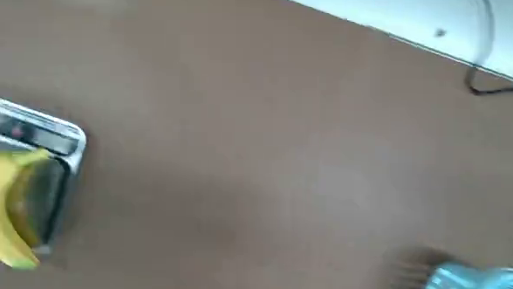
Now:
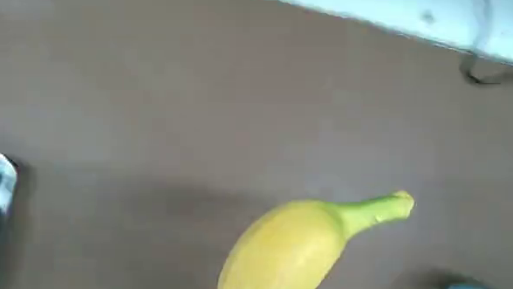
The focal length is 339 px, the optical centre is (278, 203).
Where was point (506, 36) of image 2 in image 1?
[505, 55]
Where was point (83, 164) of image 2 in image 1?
[139, 138]
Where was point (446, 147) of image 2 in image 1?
[444, 146]
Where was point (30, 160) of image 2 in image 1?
[95, 130]
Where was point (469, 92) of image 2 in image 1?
[469, 101]
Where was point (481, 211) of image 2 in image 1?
[468, 202]
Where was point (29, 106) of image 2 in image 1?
[96, 85]
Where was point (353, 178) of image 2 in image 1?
[365, 166]
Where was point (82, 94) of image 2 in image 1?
[142, 78]
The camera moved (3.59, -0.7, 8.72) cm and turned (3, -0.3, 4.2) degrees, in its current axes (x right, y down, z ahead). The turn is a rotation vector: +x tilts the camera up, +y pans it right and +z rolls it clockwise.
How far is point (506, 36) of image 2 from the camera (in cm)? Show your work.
Match in image 1: (505, 55)
Lens distortion: small
Without the rotation = (505, 55) rotated by (-3, 0.3, -4.2) degrees = (492, 59)
Shift in y = 59 - 36 = 23 px
Pixels from centre = 59 - 203 = -144 px
Depth = (focal length * move down - pixels from centre * move ahead) / shift = (339 * (-0.7) - (-144) * 8.72) / 23 = (-237.3 - (-1255.68)) / 23 = 1018.38 / 23 = 44.3 cm
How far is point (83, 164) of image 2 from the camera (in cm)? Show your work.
Match in image 1: (139, 138)
Lens distortion: small
Without the rotation = (139, 138) rotated by (-3, 0.3, -4.2) degrees = (138, 166)
Shift in x = 138 - 83 = 55 px
Pixels from centre = 138 - 278 = -140 px
Depth = (focal length * move right - pixels from centre * move ahead) / shift = (339 * 3.59 - (-140) * 8.72) / 55 = (1217.01 - (-1220.8)) / 55 = 2437.81 / 55 = 44.3 cm
